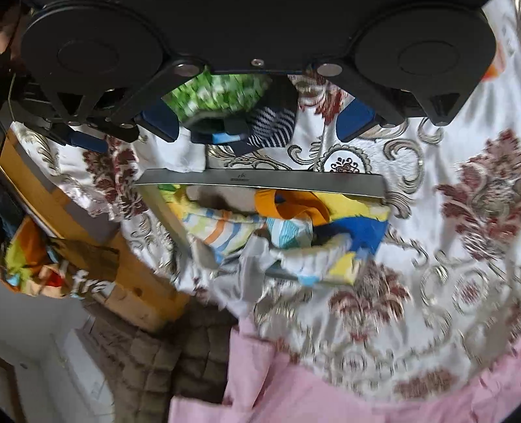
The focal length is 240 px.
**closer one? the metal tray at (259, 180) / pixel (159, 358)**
Of the metal tray at (259, 180) and pixel (159, 358), the lower depth value goes to the metal tray at (259, 180).

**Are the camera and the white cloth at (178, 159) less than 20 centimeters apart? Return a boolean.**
false

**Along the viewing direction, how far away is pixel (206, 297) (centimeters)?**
From where the picture was taken, pixel (206, 297) is about 60.1 centimeters away.

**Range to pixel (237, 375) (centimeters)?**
Pixel (237, 375) is at a depth of 56.6 centimeters.

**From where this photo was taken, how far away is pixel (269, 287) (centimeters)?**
In this image, the depth of pixel (269, 287) is roughly 51.7 centimeters.

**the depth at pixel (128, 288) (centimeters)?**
Looking through the camera, pixel (128, 288) is about 53.4 centimeters away.

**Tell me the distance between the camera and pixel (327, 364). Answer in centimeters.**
The picture puts pixel (327, 364) at a depth of 44.7 centimeters.

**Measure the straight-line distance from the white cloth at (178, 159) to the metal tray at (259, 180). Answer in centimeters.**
The metal tray at (259, 180) lies at a distance from the white cloth at (178, 159) of about 10.7 centimeters.

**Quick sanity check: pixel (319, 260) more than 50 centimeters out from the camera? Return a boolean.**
false

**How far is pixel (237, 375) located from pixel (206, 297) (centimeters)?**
Straight-line distance, pixel (237, 375) to pixel (206, 297): 26.4 centimeters.

